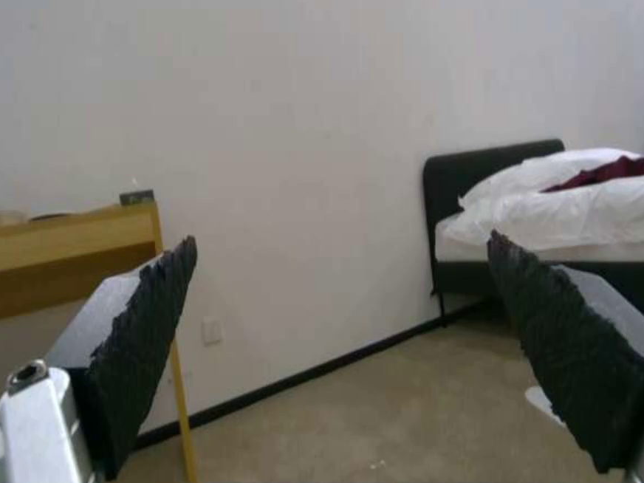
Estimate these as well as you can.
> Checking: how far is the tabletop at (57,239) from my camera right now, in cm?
Somewhere near 111.3 centimetres.
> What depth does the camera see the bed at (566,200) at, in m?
1.498 metres, roughly.
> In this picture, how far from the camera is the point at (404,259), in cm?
I'd say 216.2 centimetres.
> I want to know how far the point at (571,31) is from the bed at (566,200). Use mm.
~1939 millimetres
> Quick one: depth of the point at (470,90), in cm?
Around 237.5 centimetres.
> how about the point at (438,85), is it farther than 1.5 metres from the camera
yes
